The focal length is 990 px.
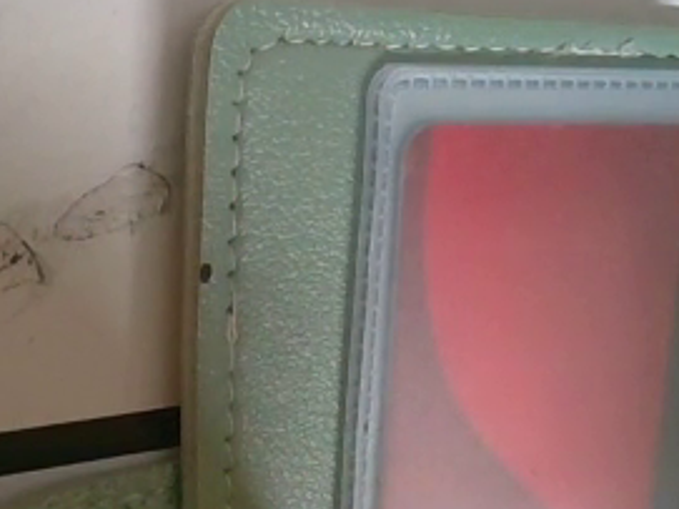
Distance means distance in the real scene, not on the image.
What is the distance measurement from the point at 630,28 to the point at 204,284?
0.178 ft

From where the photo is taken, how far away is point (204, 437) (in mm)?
88

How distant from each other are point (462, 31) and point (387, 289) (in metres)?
0.025

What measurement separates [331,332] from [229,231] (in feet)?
0.048

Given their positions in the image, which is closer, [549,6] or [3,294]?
[3,294]

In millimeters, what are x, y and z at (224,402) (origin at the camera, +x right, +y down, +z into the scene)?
(-10, 13, 88)

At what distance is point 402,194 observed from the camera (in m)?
0.093

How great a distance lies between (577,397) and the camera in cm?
11.1

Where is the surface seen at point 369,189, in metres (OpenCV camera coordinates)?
(0.003, -0.006, 0.091)

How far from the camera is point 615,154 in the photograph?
0.350 ft

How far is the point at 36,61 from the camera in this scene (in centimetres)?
7.6

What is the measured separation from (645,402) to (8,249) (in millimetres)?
75

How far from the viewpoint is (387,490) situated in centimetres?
9.9

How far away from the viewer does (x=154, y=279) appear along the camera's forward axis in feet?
0.279

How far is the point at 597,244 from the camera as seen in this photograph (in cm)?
10.8

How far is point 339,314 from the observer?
93 mm

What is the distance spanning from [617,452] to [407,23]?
57 mm

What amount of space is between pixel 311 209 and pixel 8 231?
1.04 inches

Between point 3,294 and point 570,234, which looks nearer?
point 3,294

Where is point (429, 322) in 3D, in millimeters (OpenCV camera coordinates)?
(9, 7, 98)
